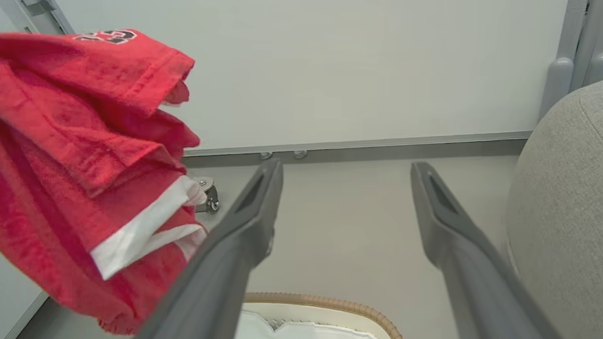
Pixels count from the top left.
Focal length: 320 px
the held jersey located at [52, 158] range from camera ... 19 cm
depth of the spot at pixel [397, 251] ... 61 cm
shallower of the spot at pixel [498, 14] and the spot at pixel [306, 232] ... The spot at pixel [498, 14]
the spot at pixel [464, 265] depth (from camera) ... 7 cm
farther of the spot at pixel [556, 152] and the spot at pixel [492, 106] ... The spot at pixel [492, 106]
true distance the held jersey located at [52, 158] to the spot at pixel [498, 14] ... 62 cm
the spot at pixel [579, 136] camera range ... 27 cm
